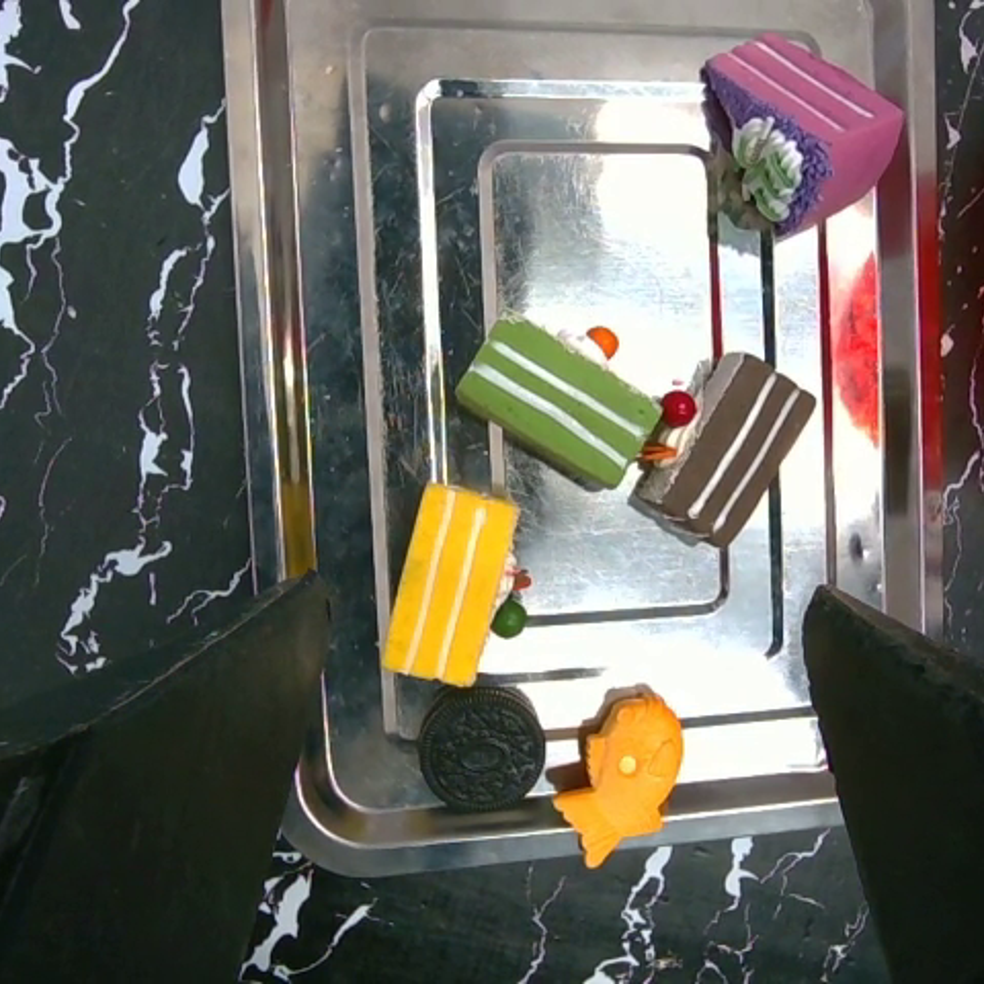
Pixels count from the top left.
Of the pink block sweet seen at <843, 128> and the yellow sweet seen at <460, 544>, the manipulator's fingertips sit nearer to the yellow sweet.
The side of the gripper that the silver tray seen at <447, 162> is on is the left.
